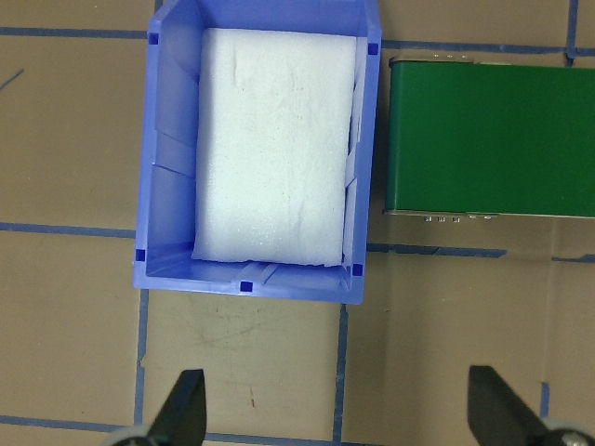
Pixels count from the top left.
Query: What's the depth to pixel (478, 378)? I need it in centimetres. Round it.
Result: The camera is 14 centimeters from pixel (478, 378).
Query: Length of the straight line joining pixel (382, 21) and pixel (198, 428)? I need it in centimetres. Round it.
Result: My estimate is 49 centimeters.
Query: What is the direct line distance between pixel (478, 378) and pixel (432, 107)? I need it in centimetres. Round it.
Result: About 34 centimeters, straight-line.
